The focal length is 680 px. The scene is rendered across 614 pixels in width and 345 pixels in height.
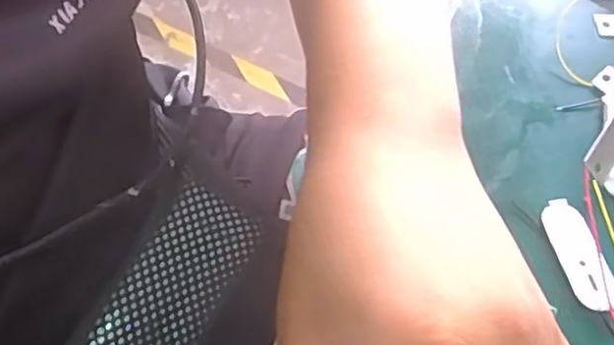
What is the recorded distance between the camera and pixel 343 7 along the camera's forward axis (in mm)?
283

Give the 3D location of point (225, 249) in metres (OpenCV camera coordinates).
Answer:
(-0.039, 0.036, 0.331)

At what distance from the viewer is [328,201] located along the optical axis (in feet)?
0.73

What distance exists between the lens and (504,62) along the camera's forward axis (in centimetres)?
34.9

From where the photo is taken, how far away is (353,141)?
23.2 centimetres

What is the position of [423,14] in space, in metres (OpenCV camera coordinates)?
(0.051, -0.068, 0.287)

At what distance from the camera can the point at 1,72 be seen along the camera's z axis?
8.62 inches

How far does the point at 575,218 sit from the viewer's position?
29.7 centimetres

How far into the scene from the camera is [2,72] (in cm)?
21.9

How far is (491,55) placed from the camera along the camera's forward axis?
1.158 ft

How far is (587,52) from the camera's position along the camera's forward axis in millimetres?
358

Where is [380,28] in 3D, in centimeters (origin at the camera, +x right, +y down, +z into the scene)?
(3.0, -5.8, 26.9)
